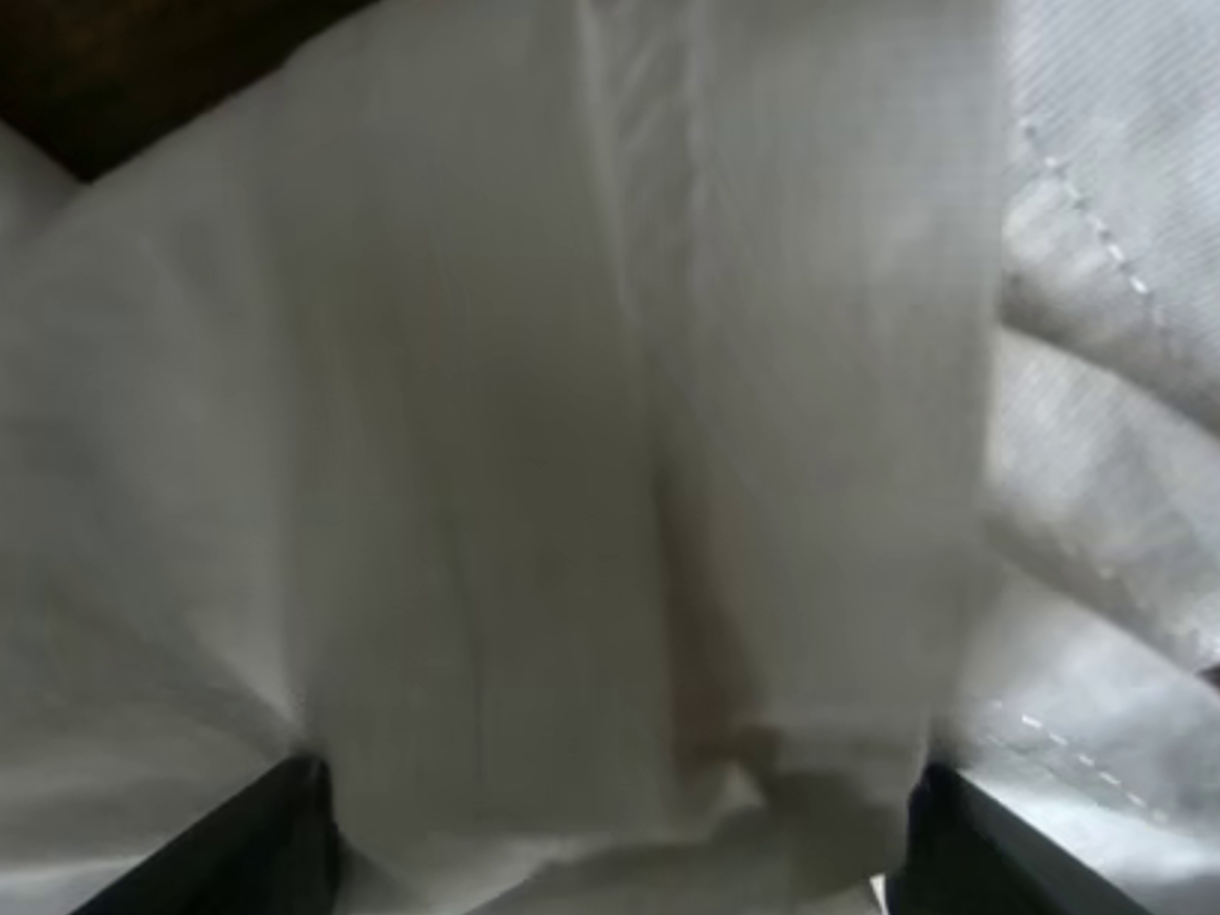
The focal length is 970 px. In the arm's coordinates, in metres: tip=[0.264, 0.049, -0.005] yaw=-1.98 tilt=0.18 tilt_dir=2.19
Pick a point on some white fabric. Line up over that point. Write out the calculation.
White fabric: pixel (450, 450)
Spot straight below the gripper: (608, 813)
Offset right in the image: about -0.014 m
Offset up in the image: about 0.039 m
Image right, in the arm's axes = (cos(yaw), sin(yaw)) = (cos(-1.98), sin(-1.98)) = (-0.398, -0.917)
Image up, in the arm's axes = (-sin(yaw), cos(yaw)) = (0.917, -0.398)
Move = offset right * image right + offset up * image up = -0.014 * (-0.398, -0.917) + 0.039 * (0.917, -0.398) = (0.041, -0.003) m
New position = tip + move = (0.264, 0.049) + (0.041, -0.003) = (0.305, 0.046) m
Length of the move = sqrt(0.041^2 + (-0.003)^2) = 0.041 m
Lined up before moving (within 0.02 m)? 0.041 >= 0.02, so no
